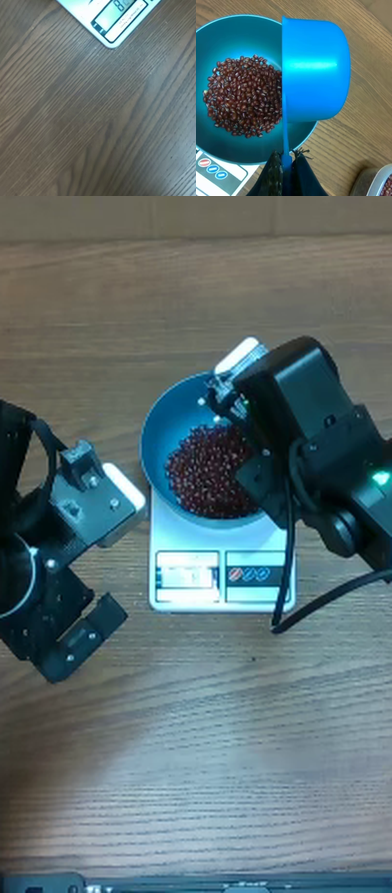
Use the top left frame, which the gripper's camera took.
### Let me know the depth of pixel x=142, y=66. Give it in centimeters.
34.6 cm

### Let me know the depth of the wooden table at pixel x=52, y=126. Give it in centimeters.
36.5 cm

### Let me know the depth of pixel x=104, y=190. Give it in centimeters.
36.9 cm

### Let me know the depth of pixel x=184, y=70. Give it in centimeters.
34.2 cm

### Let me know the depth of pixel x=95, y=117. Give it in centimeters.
35.9 cm

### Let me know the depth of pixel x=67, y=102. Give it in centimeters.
36.0 cm

